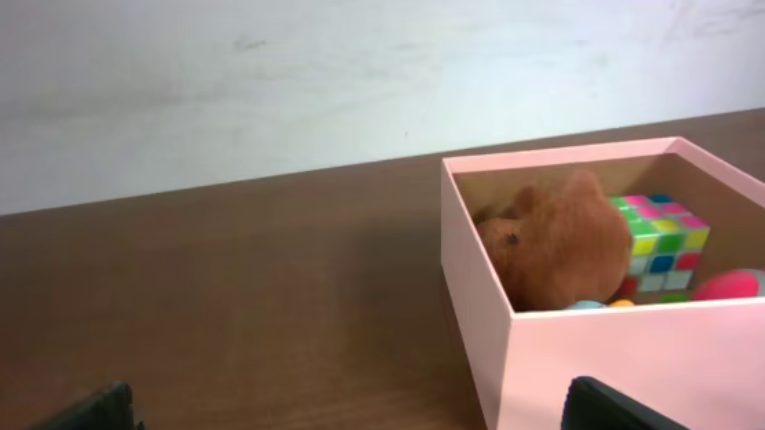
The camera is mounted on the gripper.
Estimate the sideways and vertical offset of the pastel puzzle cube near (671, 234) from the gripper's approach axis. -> Right by 227 mm; down by 61 mm
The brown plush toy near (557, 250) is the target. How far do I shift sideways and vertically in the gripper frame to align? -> Right by 134 mm; down by 61 mm
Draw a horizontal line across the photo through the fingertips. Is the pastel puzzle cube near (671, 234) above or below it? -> Above
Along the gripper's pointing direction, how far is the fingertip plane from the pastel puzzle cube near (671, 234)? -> Around 219 mm
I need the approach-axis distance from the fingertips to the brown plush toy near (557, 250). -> Around 193 mm
